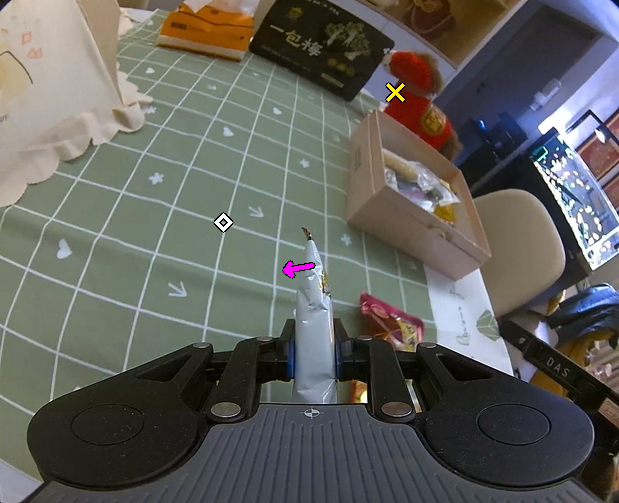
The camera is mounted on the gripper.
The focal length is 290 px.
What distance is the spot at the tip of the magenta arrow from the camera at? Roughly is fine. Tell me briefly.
It's 10 in away.
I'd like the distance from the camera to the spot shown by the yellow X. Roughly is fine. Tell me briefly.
Close to 18 in.
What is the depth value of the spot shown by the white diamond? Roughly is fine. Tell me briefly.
That's 10 in.
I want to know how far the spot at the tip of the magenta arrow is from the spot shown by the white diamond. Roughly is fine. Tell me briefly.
About 3 in apart.
